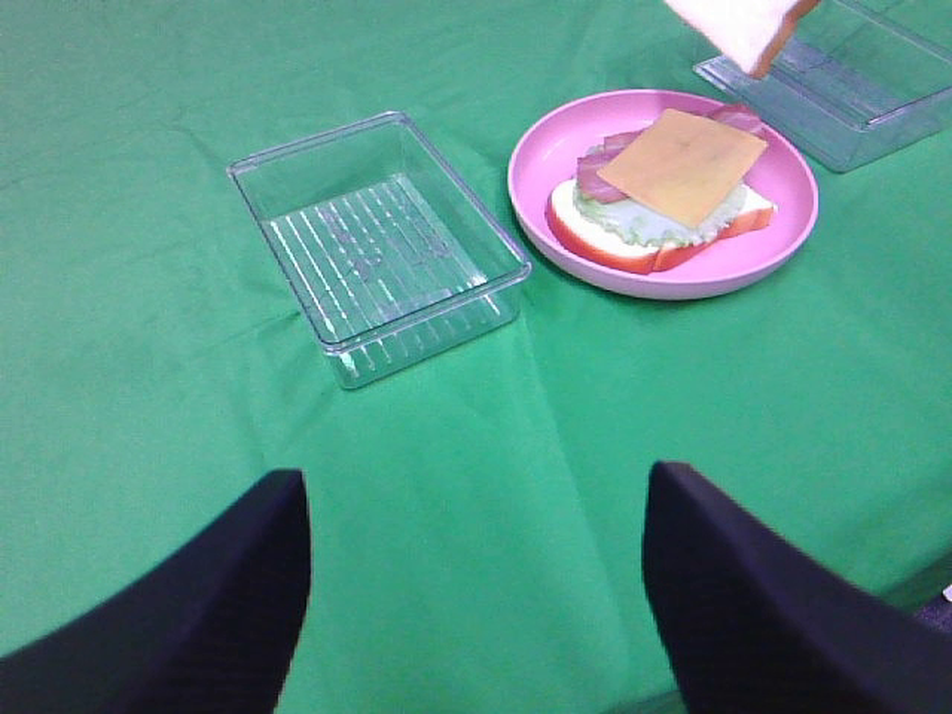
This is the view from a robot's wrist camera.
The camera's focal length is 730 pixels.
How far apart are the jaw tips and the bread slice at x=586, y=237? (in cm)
Roughly 38.7 centimeters.
